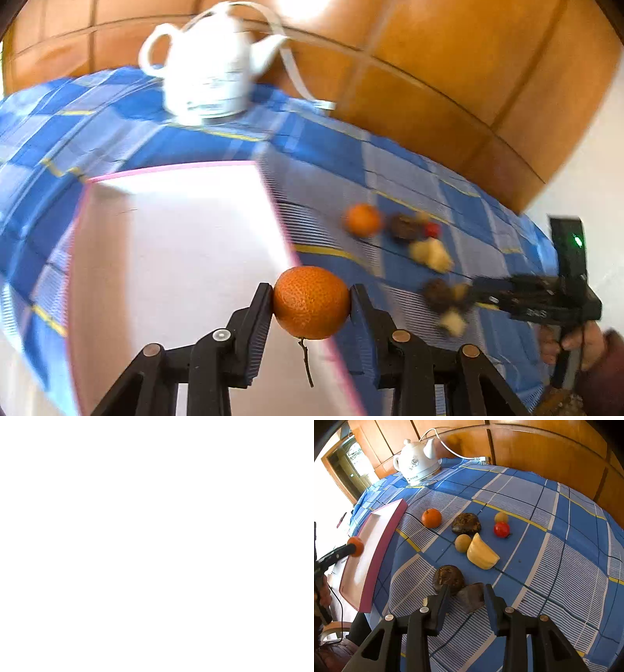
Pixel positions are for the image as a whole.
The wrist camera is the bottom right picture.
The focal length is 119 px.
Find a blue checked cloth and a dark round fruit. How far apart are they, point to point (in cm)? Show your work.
Blue checked cloth: pixel (556, 556), depth: about 15.1 cm
Dark round fruit: pixel (447, 578), depth: about 15.0 cm
Offset in the image plane: about 17.0 cm
Depth offset = 15.1 - 15.0 = 0.1 cm
Total distance = sqrt(offset in the image plane^2 + depth offset^2) = sqrt(17.0^2 + 0.1^2) = 17.0 cm
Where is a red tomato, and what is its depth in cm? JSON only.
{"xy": [501, 529], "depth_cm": 17.7}
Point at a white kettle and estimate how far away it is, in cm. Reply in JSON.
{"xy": [417, 466], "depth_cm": 30.4}
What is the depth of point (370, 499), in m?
0.54
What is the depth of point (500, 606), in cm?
8.3
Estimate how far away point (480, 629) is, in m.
0.13
